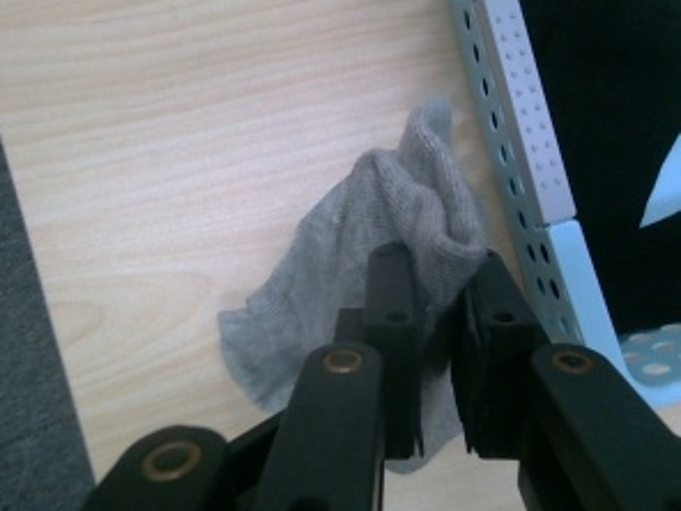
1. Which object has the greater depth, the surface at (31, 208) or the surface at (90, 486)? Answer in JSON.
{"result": "surface at (90, 486)"}
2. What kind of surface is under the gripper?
It is a pale surface with a wood-grain look.
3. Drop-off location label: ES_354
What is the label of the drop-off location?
ES_354
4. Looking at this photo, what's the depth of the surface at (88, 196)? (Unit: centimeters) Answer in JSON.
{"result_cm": 23.1}
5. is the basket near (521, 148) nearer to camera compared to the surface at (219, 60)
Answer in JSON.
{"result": true}
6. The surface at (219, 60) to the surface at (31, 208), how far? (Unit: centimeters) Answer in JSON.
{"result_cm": 10.6}
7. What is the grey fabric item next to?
It is next to a light blue container with holes in its sides.
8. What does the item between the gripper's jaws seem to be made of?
It seems to be made of soft knitted fabric.
